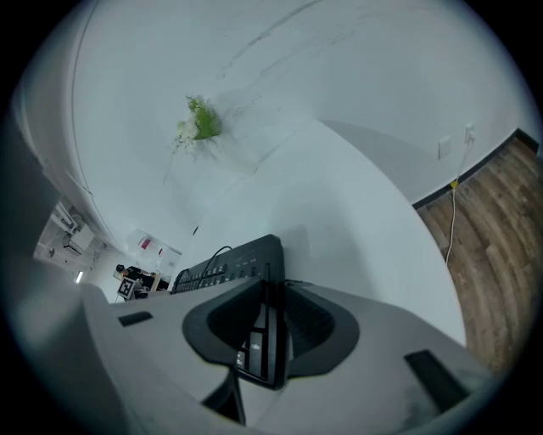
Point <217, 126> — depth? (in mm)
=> From the lens, point <217, 126> is about 324 mm away.
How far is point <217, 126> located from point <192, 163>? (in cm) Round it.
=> Point <217, 126> and point <192, 163> sit about 25 cm from each other.
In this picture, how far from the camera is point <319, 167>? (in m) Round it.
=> From the viewpoint of this photo, point <319, 167> is 0.19 m away.
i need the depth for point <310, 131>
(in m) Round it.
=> Looking through the camera, point <310, 131> is about 0.30 m away.
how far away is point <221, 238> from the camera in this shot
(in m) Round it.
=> The distance from the camera to point <221, 238> is 0.33 m.
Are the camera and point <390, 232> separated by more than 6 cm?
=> Yes
